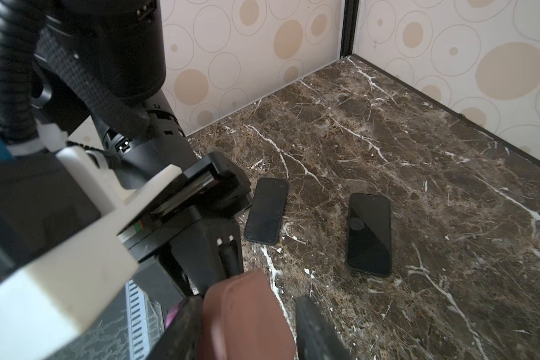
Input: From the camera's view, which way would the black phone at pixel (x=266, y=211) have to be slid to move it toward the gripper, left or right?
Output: left
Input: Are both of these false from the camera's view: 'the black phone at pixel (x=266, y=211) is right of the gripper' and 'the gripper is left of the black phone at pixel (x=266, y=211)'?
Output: no
